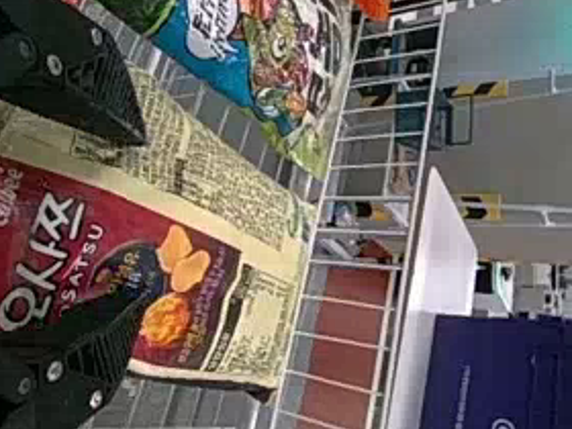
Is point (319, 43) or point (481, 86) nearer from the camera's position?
point (319, 43)

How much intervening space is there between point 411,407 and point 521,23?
1.990 m

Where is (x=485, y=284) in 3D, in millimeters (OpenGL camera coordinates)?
(1319, -466, -2871)

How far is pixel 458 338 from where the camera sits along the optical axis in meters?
1.055

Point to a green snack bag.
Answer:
(264,43)

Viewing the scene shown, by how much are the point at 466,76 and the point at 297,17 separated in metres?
2.277

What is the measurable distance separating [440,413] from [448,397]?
0.137 feet

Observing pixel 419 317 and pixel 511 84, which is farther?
pixel 511 84

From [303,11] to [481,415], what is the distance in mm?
967

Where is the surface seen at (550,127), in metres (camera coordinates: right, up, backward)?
(1.205, 0.396, -1.957)

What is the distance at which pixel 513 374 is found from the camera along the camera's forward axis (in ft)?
3.101

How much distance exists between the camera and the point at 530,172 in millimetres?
1930

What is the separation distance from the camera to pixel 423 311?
1066mm

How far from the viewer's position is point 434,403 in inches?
40.33

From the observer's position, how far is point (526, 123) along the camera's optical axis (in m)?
2.030

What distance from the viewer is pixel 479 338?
102.5 cm

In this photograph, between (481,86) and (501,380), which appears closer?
(501,380)

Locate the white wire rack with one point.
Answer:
(364, 84)

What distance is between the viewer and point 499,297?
112.30 inches
